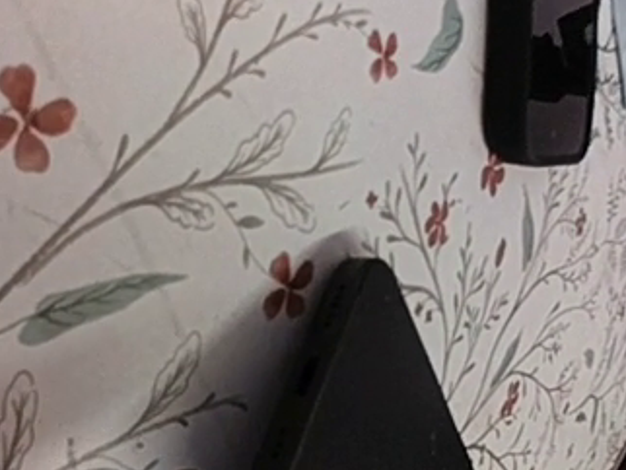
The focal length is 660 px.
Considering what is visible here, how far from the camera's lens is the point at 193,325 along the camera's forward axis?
109 millimetres

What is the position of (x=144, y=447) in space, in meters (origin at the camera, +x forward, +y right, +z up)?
(0.104, -0.028, -0.035)

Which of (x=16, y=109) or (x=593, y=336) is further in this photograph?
(x=593, y=336)

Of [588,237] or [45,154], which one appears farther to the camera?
[588,237]

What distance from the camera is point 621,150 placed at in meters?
0.318

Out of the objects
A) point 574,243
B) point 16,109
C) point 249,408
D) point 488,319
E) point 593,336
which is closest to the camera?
point 16,109

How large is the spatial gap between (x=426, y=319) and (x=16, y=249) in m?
0.116

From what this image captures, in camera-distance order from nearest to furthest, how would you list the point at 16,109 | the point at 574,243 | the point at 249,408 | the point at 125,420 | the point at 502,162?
the point at 16,109 < the point at 125,420 < the point at 249,408 < the point at 502,162 < the point at 574,243

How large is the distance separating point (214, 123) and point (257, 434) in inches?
2.40

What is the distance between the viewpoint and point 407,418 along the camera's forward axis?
5.80 inches

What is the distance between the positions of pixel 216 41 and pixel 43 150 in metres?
0.035

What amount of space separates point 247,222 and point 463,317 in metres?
0.098

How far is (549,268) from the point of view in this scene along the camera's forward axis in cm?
24.8

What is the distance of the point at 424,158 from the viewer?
0.160 metres

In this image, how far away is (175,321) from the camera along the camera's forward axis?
10.6 centimetres

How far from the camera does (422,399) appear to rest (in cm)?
15.7

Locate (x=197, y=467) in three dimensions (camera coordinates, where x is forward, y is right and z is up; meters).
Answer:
(0.114, -0.021, -0.042)

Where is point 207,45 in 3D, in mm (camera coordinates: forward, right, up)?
(102, -17, 30)

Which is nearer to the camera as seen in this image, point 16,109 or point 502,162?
point 16,109

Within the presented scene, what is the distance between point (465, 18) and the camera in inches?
6.58

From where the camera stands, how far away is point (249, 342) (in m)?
0.121

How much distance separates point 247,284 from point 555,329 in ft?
0.630

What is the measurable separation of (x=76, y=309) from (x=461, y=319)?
0.418 feet
